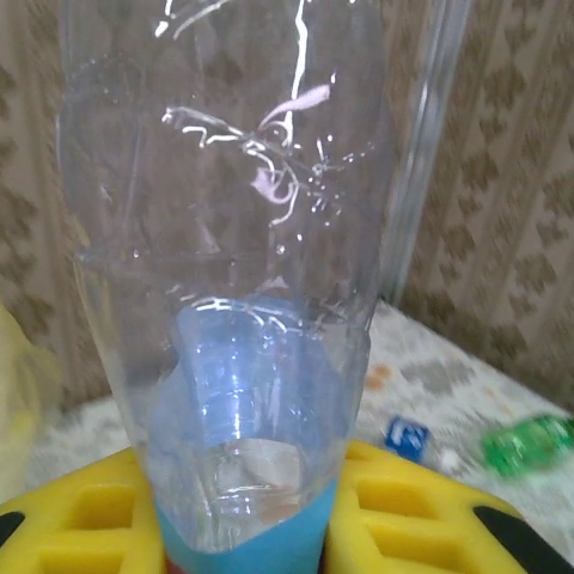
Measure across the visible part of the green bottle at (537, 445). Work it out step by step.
True size ~ 5.9 cm
Edges: (530, 419), (544, 467)
Size in pixels = sqrt((544 - 530)**2 + (467 - 419)**2) = 50 px
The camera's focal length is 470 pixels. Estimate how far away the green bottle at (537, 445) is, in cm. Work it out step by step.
Distance = focal length * true size / size in pixels = 470 * 5.9 / 50 = 55.5 cm
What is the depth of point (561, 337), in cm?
75.0
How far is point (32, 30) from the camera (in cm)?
45.7
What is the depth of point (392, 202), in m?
0.915
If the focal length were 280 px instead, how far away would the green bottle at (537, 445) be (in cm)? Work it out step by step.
Distance = focal length * true size / size in pixels = 280 * 5.9 / 50 = 33.0 cm
